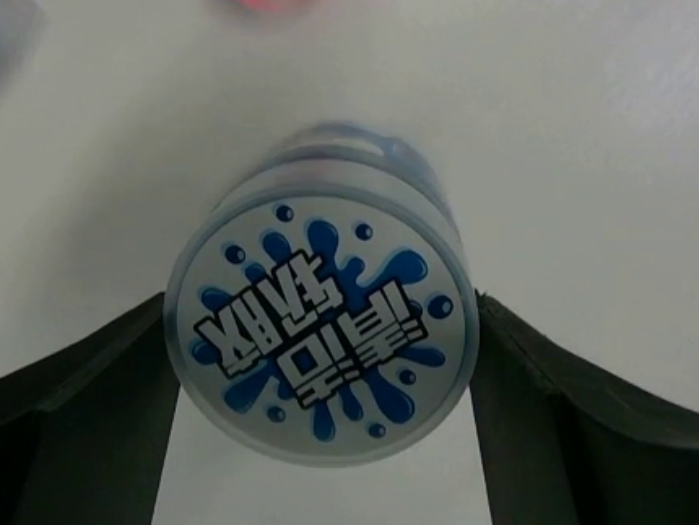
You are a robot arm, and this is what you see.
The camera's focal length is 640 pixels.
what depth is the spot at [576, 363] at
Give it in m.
The depth is 0.099 meters.
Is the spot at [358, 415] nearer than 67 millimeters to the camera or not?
No
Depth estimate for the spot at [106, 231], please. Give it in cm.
About 25.4 centimeters from the camera.
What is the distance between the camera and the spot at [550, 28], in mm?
221 millimeters.
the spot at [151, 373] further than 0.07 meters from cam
Yes
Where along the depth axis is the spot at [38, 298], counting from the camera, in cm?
Estimated at 26.7 centimeters.
